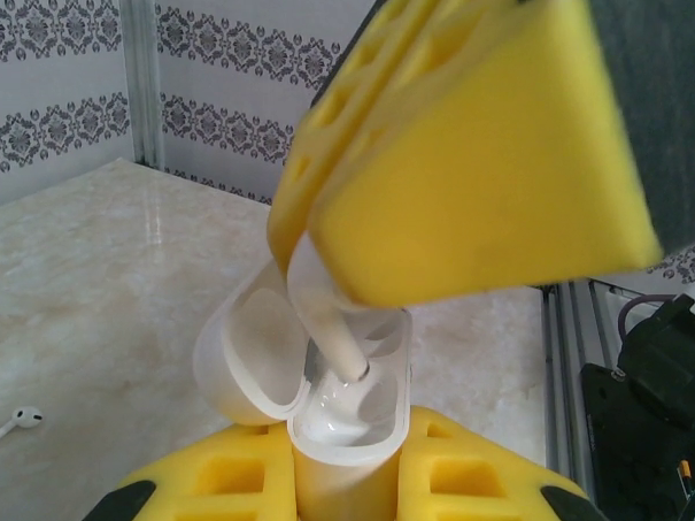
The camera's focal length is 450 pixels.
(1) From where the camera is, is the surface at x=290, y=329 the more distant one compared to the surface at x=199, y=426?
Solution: no
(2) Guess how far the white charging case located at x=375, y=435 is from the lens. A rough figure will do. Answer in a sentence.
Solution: The z-distance from the camera to the white charging case located at x=375, y=435 is 8 cm.
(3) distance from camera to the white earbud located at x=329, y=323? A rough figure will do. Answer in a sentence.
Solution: The camera is separated from the white earbud located at x=329, y=323 by 7 cm.
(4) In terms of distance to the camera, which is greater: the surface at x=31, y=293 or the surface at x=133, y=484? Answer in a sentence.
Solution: Checking the surface at x=31, y=293 against the surface at x=133, y=484, the farther from the camera turns out to be the surface at x=31, y=293.
